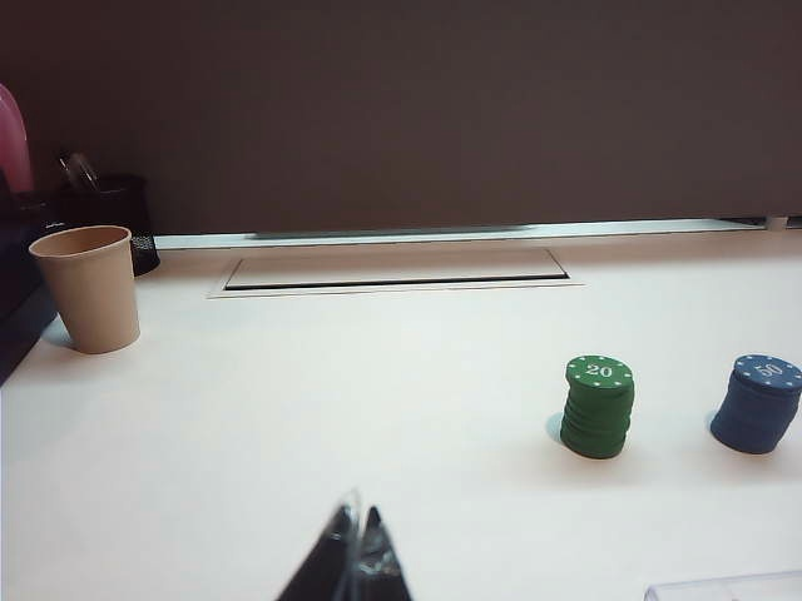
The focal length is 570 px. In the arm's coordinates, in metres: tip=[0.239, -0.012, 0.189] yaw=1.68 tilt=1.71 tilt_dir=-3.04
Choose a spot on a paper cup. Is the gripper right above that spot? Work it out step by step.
Paper cup: at (84, 262)
Going straight down, the gripper lands: below the picture
Error right in the picture ≈ -0.244 m
Error up in the picture ≈ 0.339 m
Picture right, in the arm's axes = (cos(yaw), sin(yaw)) = (cos(1.68), sin(1.68)) = (-0.109, 0.994)
Picture up, in the arm's axes = (-sin(yaw), cos(yaw)) = (-0.994, -0.109)
Move = error right × picture right + error up × picture up = -0.244 × (-0.109, 0.994) + 0.339 × (-0.994, -0.109) = (-0.310, -0.279) m
Target = tip + move = (0.239, -0.012) + (-0.310, -0.279) = (-0.071, -0.291) m
Length of the move = √((-0.310)² + (-0.279)²) = 0.417 m
Lined up (within 0.02 m)? 0.417 ≥ 0.02, so no
